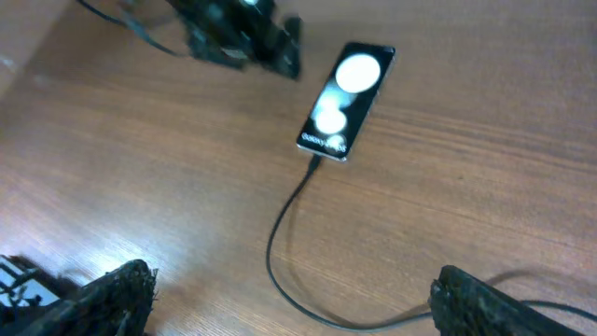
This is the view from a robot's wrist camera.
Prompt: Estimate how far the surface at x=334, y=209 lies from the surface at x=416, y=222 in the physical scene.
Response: Around 86 mm.

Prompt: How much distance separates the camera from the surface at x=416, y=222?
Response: Maybe 306 mm.

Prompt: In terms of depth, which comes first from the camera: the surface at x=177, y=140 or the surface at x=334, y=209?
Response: Closer: the surface at x=334, y=209

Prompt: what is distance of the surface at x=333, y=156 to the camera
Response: The depth is 360 mm.

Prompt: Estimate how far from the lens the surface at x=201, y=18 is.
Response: I'd say 291 mm.

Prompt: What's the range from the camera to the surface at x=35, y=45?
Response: Estimated at 727 mm.

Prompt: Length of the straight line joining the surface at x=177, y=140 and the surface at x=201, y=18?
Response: About 217 mm apart.

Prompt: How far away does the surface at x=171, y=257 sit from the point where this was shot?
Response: Somewhere near 384 mm.

